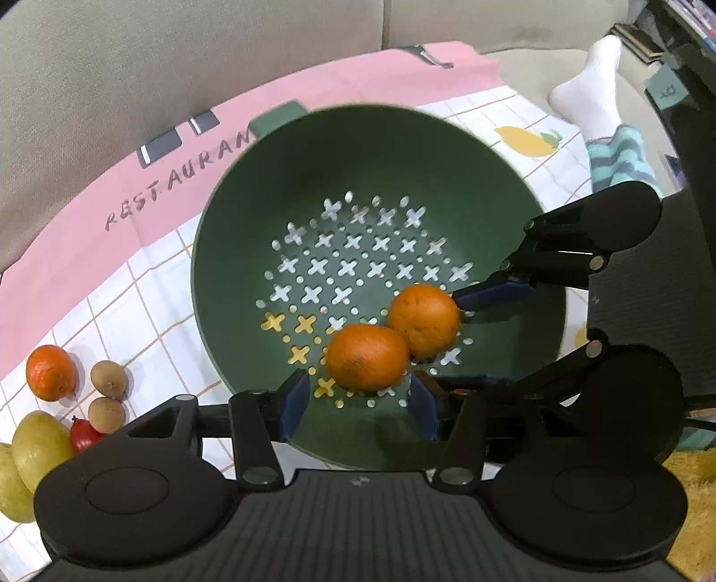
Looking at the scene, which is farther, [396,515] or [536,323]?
[536,323]

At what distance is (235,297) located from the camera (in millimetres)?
171

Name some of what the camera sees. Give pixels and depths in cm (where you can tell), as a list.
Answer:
- red fruit [83,437]
- dark green colander [251,233]: 18.6 cm

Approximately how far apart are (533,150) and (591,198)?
21.2cm

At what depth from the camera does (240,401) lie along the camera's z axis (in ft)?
0.313

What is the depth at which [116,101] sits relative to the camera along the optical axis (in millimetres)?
202

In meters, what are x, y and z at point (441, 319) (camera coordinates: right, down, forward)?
(0.047, 0.012, 0.184)

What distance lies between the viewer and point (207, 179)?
0.240 meters

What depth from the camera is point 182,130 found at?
0.833ft

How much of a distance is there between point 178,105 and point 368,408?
0.315 meters

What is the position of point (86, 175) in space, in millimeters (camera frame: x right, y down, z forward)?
(-268, -120, 229)

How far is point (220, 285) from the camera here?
6.07 inches

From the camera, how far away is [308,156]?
190 mm

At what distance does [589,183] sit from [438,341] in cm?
26.4

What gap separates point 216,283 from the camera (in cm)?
15.1

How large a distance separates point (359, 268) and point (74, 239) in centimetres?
25.4

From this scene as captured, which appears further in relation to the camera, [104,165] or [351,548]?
[104,165]

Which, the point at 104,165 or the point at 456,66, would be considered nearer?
the point at 104,165
